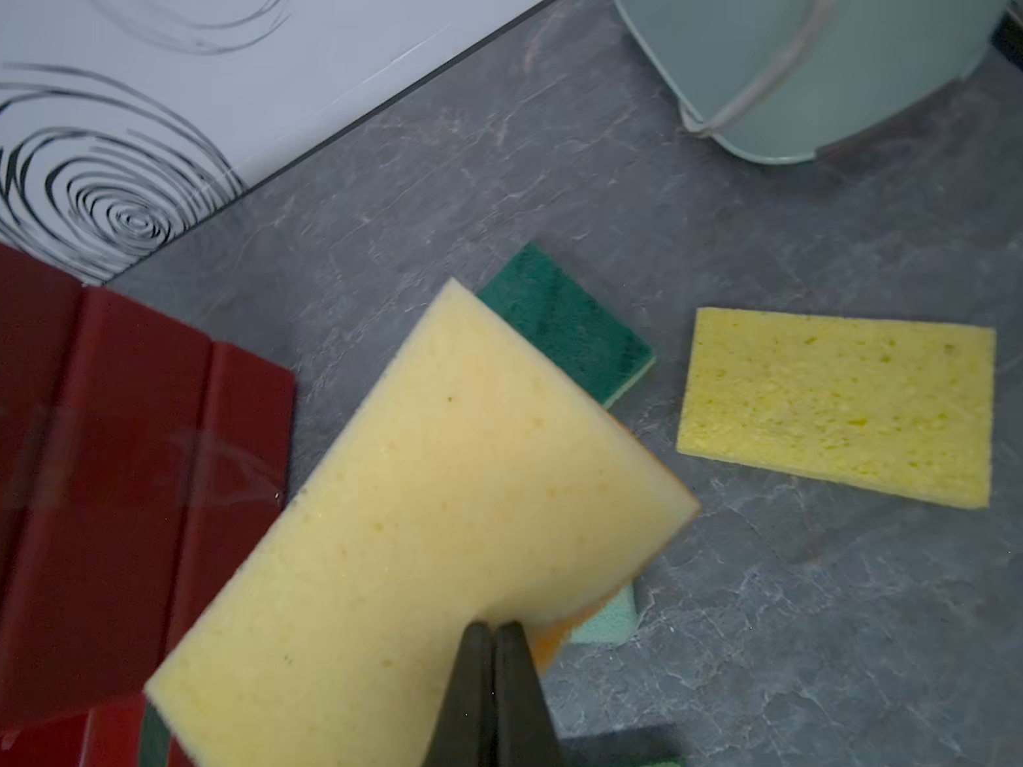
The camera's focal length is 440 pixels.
Width-wise, the yellow sponge seen at (854, 401) comes in at 3.0 in.
